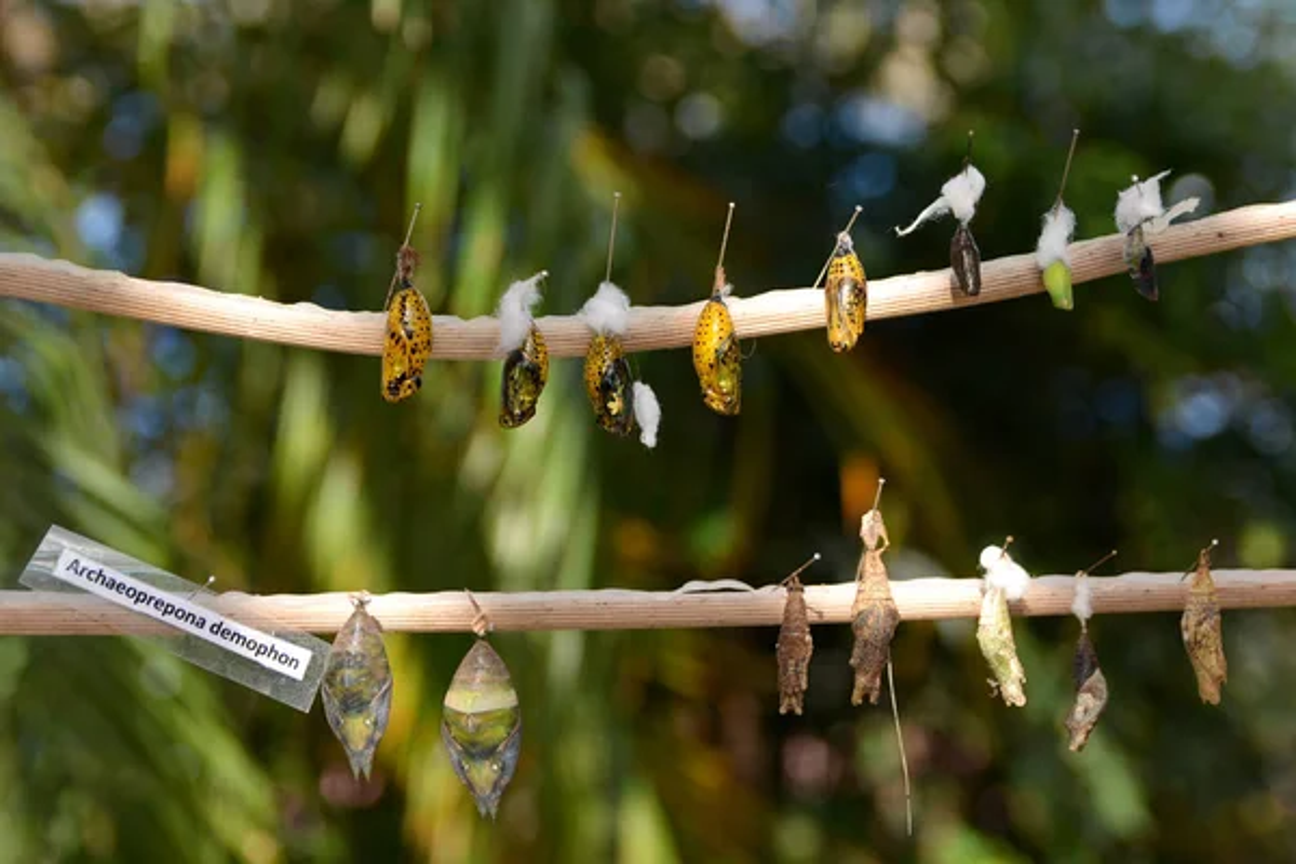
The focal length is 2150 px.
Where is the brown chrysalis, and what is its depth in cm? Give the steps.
Location: (871, 610)
Endpoints: (869, 700), (880, 480)
Apparent size = √((880 - 869)² + (700 - 480)²) = 220 px
Actual size ≈ 4.8 cm
Distance from the camera = focal length × actual size / apparent size = 2150 × 4.8 / 220 = 46.9 cm
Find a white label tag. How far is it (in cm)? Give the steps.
Location: (182, 614)
Endpoints: (59, 562), (307, 666)
Apparent size = √((307 - 59)² + (666 - 562)²) = 269 px
Actual size ≈ 5.8 cm
Distance from the camera = focal length × actual size / apparent size = 2150 × 5.8 / 269 = 46.4 cm
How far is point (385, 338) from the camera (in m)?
0.471
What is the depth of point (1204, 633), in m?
0.484
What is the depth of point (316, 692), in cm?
48.1
